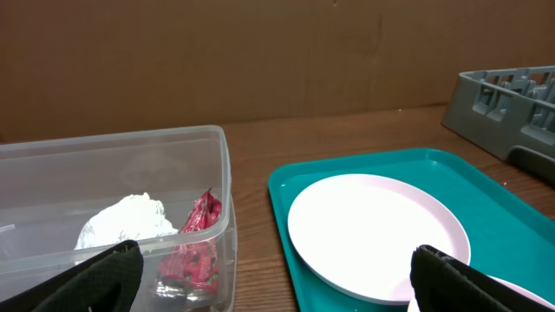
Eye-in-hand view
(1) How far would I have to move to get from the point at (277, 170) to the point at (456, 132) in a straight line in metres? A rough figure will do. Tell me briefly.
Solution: About 0.38m, straight-line.
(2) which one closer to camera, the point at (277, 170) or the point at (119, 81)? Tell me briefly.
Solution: The point at (277, 170) is closer.
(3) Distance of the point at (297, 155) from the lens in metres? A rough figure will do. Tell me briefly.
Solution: 0.48m from the camera.
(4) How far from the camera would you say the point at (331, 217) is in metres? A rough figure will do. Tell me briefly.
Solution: It's roughly 0.34m from the lens.
